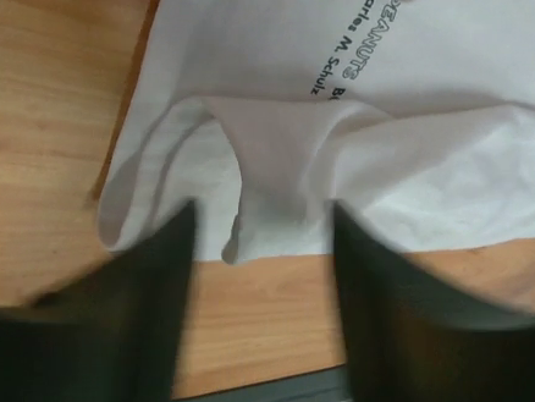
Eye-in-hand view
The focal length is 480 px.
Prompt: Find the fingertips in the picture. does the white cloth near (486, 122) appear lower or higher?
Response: higher

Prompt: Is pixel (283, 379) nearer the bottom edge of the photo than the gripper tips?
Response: yes

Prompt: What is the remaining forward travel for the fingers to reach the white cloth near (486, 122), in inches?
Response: ~3 inches

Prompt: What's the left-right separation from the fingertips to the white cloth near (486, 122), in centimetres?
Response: 11 centimetres to the right

